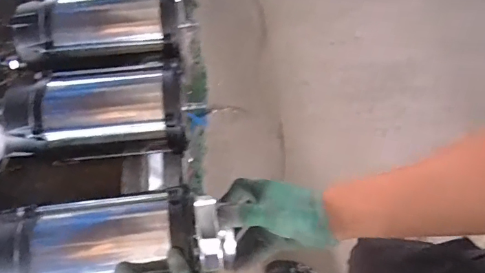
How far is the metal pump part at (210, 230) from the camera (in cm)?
47.9
